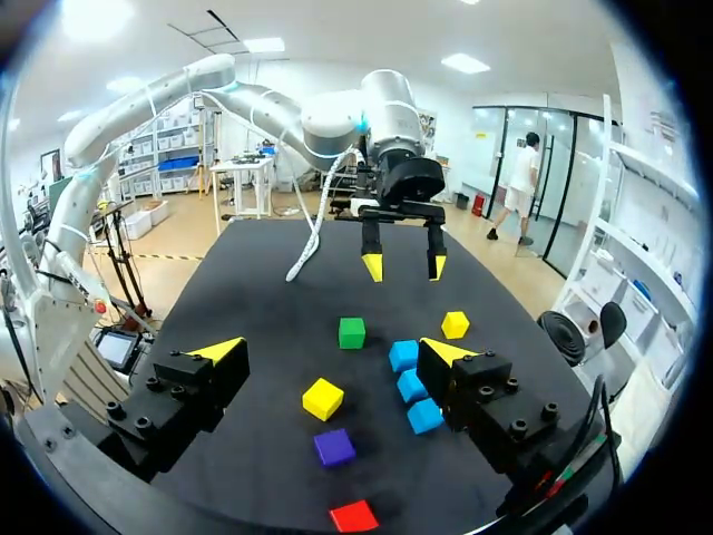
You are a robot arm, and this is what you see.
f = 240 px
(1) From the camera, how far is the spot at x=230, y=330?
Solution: About 29.6 centimetres.
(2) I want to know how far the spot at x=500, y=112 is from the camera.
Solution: About 301.9 centimetres from the camera.
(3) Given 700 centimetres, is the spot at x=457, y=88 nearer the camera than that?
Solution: yes
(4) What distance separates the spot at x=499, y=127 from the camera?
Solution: Its depth is about 317.9 centimetres.
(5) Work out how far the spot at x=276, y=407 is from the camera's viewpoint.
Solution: 20.9 centimetres.
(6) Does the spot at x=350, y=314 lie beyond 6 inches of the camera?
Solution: yes
